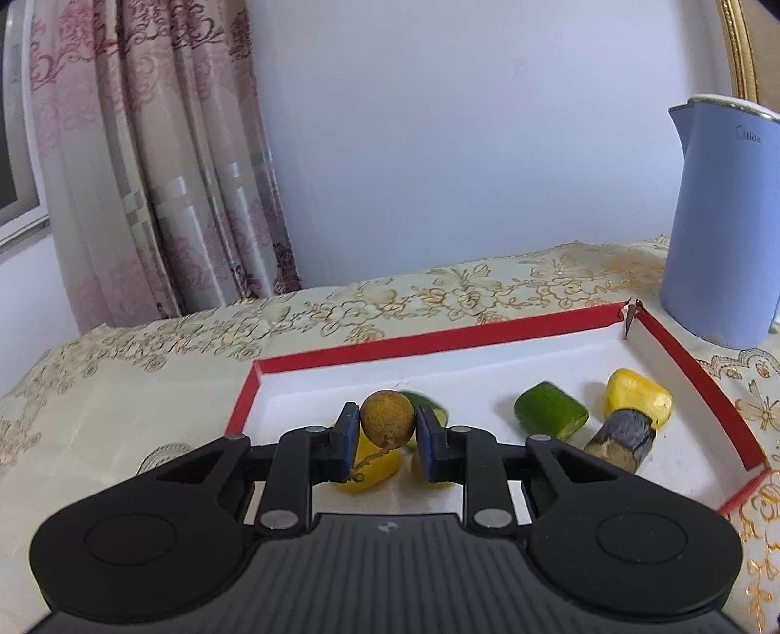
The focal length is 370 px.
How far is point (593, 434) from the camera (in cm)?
19.8
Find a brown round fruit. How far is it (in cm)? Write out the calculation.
Location: (385, 412)
Opposite edges: (386, 389), (388, 448)
Size in pixels = √((388 − 386)² + (448 − 389)²) = 59 px
Real size ≈ 2.2 cm
Distance from the camera = focal length × real size / size in pixels = 370 × 2.2 / 59 = 13.8 cm
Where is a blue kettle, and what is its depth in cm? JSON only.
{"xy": [700, 291], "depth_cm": 24.8}
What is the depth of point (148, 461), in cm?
22.9
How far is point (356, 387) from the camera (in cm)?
27.1
